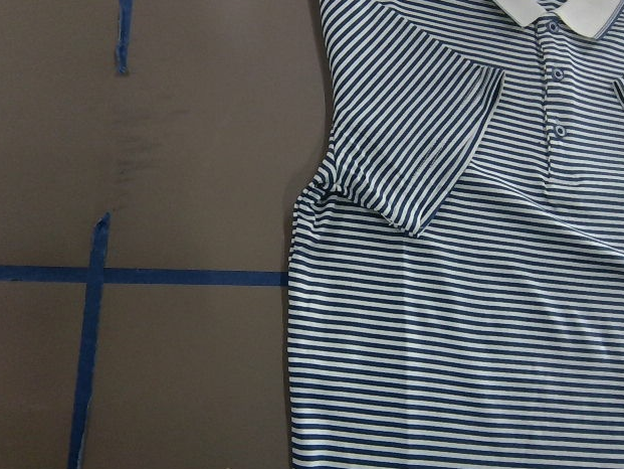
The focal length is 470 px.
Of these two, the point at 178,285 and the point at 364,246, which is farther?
the point at 364,246

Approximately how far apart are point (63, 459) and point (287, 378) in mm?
140

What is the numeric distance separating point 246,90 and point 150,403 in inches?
8.95

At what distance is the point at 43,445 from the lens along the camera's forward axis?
0.900 feet

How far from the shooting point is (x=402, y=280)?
33.3 cm

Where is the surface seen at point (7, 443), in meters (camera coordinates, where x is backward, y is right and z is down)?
(-0.272, -0.178, 0.122)

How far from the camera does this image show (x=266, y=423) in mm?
297

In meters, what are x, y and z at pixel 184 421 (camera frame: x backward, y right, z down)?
(-0.290, -0.079, 0.116)

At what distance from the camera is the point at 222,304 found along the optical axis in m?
0.311

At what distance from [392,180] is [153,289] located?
18.6cm

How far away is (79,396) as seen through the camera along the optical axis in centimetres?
28.4

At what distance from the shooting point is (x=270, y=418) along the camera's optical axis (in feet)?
0.980

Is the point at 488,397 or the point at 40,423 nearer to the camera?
the point at 40,423

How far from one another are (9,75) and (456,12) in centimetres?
35.2

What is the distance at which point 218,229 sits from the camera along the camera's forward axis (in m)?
0.323

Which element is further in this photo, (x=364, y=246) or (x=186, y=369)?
(x=364, y=246)

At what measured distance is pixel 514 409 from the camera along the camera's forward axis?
1.064ft
